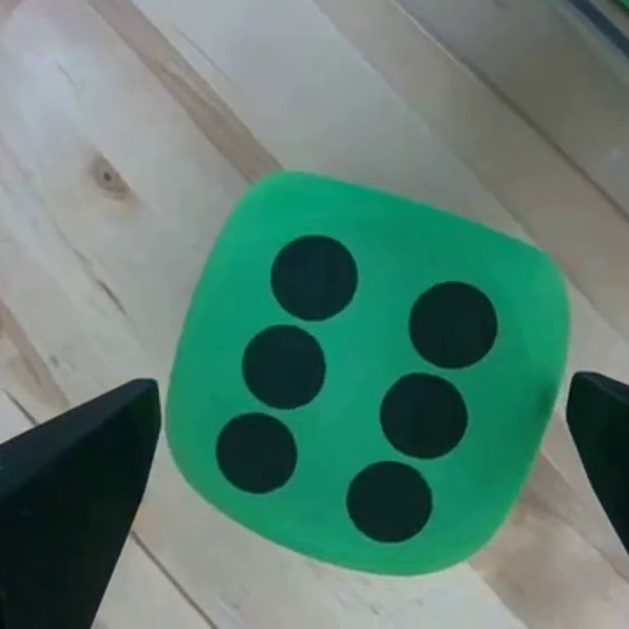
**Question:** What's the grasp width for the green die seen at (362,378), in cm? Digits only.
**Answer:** 7.6

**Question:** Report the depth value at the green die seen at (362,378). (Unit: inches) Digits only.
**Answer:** 4.5

